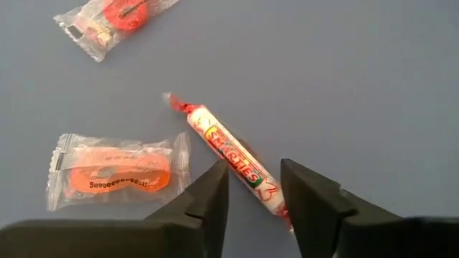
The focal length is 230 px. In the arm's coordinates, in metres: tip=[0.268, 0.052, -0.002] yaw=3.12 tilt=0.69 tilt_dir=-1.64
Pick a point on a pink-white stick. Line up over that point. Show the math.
Pink-white stick: at (233, 161)
Spot straight below the gripper: (252, 172)
Gap right in the picture ≈ -0.009 m
Gap up in the picture ≈ 0.005 m
Picture right, in the arm's axes = (cos(yaw), sin(yaw)) = (cos(3.12), sin(3.12)) = (-1.000, 0.022)
Picture up, in the arm's axes = (-sin(yaw), cos(yaw)) = (-0.022, -1.000)
Move = gap right × picture right + gap up × picture up = -0.009 × (-1.000, 0.022) + 0.005 × (-0.022, -1.000) = (0.009, -0.005) m
Goal = tip + move = (0.268, 0.052) + (0.009, -0.005) = (0.277, 0.047) m
Distance to move = √(0.009² + (-0.005)²) = 0.010 m
Lined up to begin with (within 0.02 m)? 0.010 < 0.02, so yes
